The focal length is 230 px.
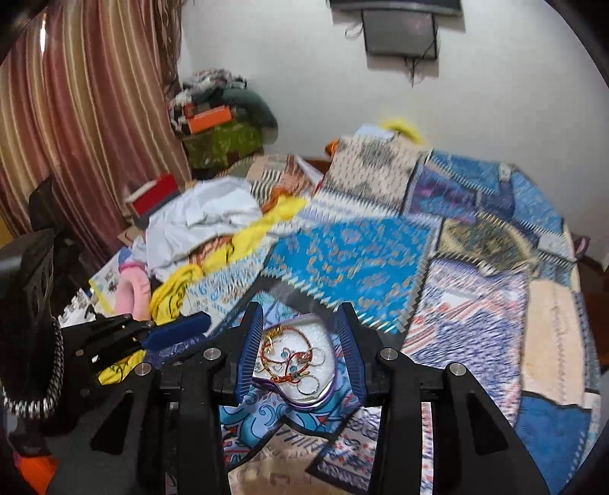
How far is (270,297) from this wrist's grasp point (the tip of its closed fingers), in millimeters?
178

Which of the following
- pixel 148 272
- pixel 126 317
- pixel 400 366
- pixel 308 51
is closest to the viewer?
pixel 400 366

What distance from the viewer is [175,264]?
638 mm

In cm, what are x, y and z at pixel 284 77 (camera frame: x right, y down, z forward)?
(-8.5, -119.1, 128.7)

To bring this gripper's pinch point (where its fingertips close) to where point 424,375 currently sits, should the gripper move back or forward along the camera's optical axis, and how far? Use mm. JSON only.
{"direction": "back", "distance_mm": 61}

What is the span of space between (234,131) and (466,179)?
140.3 centimetres

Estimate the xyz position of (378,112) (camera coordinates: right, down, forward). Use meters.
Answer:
(0.496, -0.850, 1.186)

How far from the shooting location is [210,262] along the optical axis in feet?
1.910

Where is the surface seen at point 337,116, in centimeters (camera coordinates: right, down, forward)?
(26.4, -88.4, 133.6)

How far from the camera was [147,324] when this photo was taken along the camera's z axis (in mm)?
143

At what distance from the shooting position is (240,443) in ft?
0.547

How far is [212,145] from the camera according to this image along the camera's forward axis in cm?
138.2

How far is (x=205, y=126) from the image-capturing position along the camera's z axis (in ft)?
4.137

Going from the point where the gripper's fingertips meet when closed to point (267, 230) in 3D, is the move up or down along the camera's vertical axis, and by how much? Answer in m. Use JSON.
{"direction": "up", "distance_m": 0.082}

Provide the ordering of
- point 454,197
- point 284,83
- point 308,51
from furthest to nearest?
point 284,83
point 308,51
point 454,197

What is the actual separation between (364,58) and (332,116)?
18.36 inches

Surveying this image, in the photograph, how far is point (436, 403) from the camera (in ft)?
0.201

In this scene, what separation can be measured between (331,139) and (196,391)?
5.446ft

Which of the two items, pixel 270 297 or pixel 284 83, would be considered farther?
pixel 284 83

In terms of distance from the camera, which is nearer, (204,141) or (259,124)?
(204,141)

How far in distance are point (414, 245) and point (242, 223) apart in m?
0.530

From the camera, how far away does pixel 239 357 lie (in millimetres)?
78

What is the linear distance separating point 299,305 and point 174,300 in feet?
1.321

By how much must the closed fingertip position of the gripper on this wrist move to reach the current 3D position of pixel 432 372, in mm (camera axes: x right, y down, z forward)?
(49, 8, -61)

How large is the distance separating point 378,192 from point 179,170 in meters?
1.586

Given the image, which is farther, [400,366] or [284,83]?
[284,83]

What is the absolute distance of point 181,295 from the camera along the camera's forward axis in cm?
55.2
